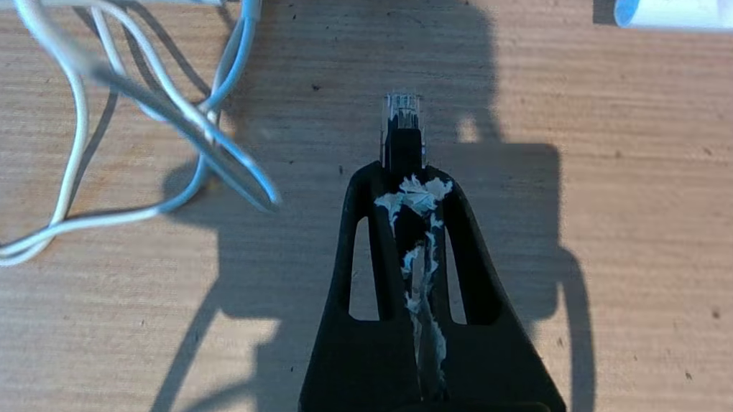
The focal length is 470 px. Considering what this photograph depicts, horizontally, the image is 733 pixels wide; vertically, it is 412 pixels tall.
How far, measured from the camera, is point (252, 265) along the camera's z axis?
0.157 m

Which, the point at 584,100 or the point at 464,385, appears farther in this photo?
the point at 584,100

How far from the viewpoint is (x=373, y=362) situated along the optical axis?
7.7 centimetres

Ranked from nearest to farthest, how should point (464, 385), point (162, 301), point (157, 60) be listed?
point (464, 385)
point (157, 60)
point (162, 301)

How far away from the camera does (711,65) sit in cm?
15.5

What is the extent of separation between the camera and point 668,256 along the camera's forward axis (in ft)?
0.515

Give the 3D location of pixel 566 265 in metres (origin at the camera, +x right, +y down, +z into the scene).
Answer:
(0.067, 0.020, 0.157)

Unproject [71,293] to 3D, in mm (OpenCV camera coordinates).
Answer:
(-100, 30, 157)

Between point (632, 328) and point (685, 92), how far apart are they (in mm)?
81

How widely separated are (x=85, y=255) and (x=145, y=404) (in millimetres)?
54

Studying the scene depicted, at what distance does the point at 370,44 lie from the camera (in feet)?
0.507

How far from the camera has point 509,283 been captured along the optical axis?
157 millimetres

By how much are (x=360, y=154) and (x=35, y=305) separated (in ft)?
0.400

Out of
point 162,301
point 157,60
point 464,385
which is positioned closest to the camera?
point 464,385

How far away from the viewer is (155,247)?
0.515ft

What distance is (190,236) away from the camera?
15.7 centimetres

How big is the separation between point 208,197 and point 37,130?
0.062m

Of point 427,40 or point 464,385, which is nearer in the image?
point 464,385

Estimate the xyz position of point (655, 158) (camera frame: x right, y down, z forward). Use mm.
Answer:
(96, -16, 156)

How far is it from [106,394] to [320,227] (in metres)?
0.093

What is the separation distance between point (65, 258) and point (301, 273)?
0.080m

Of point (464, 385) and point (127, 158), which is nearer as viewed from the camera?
point (464, 385)

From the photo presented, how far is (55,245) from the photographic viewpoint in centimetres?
15.7
